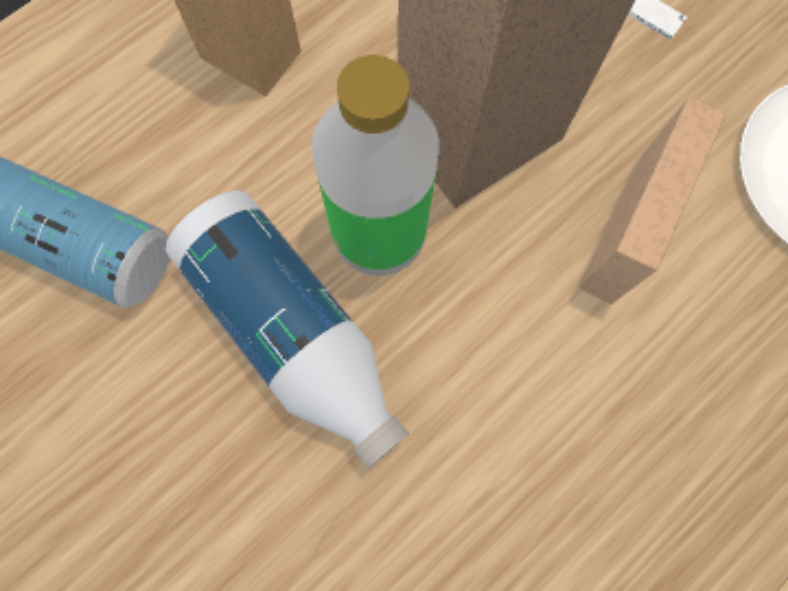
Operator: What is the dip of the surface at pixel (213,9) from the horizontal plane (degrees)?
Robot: 90
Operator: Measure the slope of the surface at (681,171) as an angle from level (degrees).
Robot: 0
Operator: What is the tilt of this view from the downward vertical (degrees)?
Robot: 14
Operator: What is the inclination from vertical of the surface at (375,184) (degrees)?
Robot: 27
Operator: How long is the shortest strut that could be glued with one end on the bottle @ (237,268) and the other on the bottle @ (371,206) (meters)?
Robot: 0.023
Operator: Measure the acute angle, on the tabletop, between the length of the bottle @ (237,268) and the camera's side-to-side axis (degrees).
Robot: 50
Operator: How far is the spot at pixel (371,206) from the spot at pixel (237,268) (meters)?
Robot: 0.098
